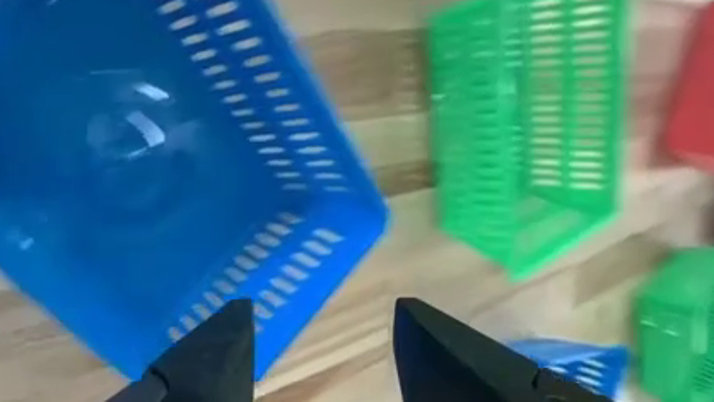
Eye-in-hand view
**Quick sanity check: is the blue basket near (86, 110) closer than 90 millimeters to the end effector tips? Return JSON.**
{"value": false}

